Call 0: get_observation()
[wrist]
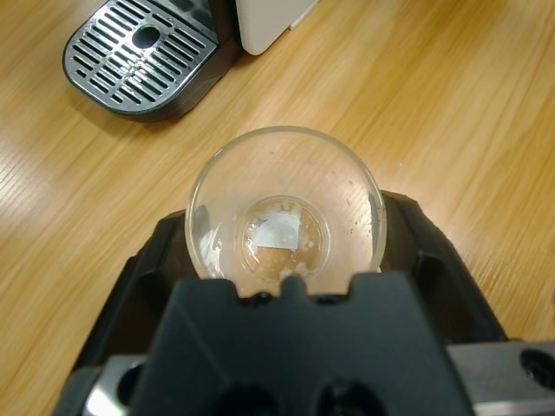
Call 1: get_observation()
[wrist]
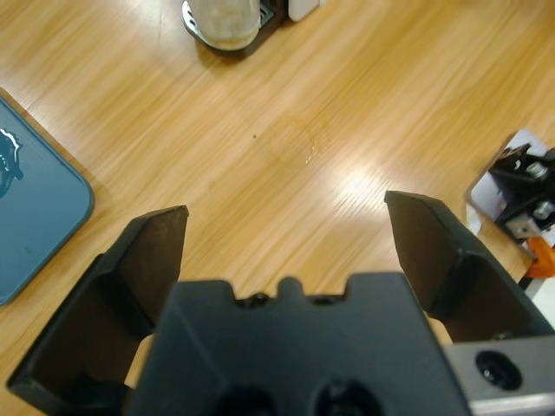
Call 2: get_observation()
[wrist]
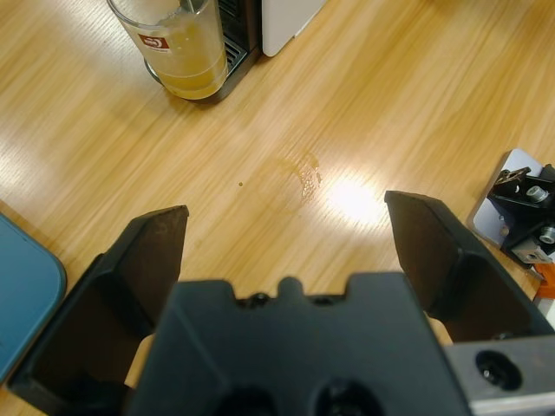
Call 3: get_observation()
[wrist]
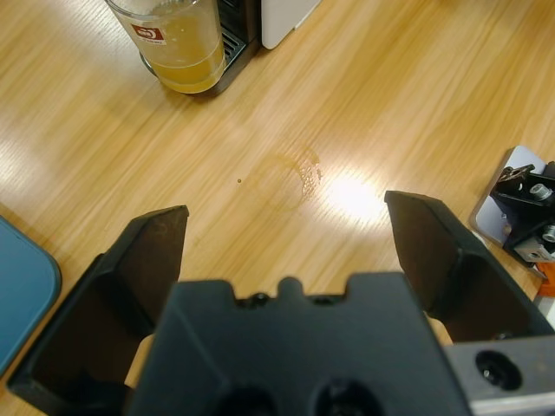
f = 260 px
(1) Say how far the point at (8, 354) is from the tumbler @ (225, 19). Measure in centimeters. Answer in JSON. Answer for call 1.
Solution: {"result_cm": 39.8}
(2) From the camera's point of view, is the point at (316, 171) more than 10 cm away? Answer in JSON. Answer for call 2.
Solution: {"result": true}
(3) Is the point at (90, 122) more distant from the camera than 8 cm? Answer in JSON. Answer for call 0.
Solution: {"result": true}
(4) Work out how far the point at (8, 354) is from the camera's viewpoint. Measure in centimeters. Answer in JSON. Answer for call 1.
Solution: {"result_cm": 25.5}
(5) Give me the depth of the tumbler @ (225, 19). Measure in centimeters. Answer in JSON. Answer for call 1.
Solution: {"result_cm": 22.9}
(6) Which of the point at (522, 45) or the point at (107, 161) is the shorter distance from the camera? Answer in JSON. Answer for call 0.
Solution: {"result": "point at (107, 161)"}
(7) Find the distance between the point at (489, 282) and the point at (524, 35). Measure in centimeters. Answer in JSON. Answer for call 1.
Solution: {"result_cm": 43.4}
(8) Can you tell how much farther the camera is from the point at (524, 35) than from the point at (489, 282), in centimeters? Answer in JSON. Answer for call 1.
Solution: {"result_cm": 24.2}
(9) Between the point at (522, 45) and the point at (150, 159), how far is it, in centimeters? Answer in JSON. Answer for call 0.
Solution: {"result_cm": 32.0}
